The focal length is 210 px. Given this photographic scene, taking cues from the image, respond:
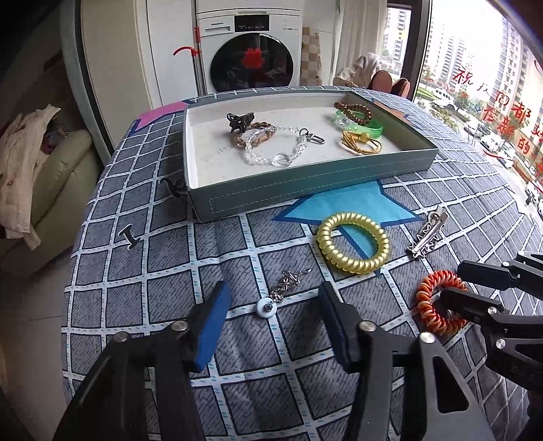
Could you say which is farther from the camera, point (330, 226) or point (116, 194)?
point (116, 194)

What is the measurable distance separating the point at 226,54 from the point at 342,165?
1.162 m

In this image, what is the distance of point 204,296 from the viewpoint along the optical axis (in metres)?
0.122

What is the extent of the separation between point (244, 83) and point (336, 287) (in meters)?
1.256

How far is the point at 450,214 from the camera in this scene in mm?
170

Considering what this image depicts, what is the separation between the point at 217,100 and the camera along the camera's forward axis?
26.0 centimetres

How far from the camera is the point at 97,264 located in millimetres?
133

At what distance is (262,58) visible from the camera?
0.886 meters

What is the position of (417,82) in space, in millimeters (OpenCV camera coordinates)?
(808, -842, 737)

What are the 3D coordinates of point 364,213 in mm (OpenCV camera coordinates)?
(77, -15, 165)

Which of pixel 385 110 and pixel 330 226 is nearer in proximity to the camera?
pixel 330 226

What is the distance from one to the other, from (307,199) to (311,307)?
0.300ft

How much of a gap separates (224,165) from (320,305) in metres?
0.160

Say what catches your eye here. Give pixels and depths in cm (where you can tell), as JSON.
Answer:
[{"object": "washing machine", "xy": [251, 51]}, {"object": "clear bead bracelet", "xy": [271, 149]}, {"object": "teal tray", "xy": [288, 189], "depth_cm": 16.1}, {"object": "yellow spiral hair tie", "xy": [353, 245]}, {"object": "white bead", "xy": [262, 308], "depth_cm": 11.7}, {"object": "silver hair clip", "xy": [427, 237], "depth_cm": 14.2}]

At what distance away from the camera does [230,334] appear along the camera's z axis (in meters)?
0.109

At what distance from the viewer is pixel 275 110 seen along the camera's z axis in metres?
0.295

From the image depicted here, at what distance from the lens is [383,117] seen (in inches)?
10.29

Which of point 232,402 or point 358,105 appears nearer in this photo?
point 232,402
